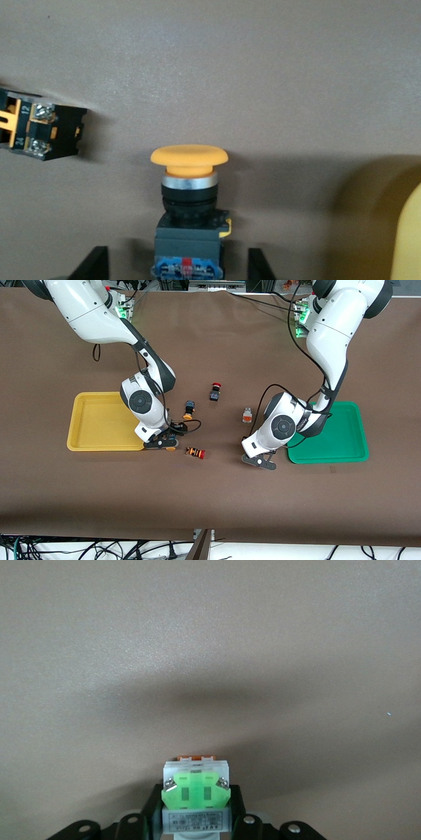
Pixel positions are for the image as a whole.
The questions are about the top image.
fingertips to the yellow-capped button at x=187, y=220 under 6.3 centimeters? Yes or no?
Yes.
